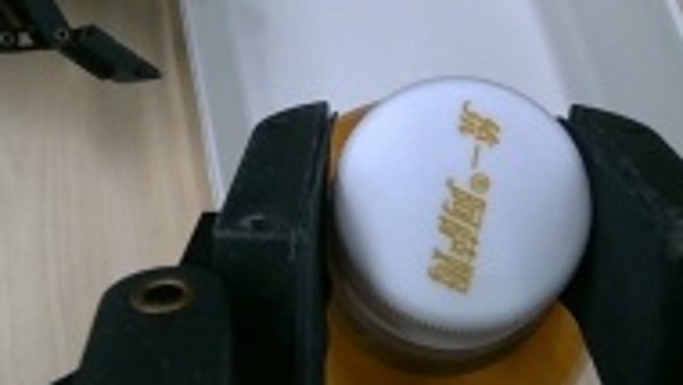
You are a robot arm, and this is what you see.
Depth-wise, of the spot at (530,120) and the spot at (235,16), the nearer is the spot at (530,120).
The image puts the spot at (246,23) at a depth of 406 millimeters.
The camera is separated from the spot at (271,307) by 74 millimeters.
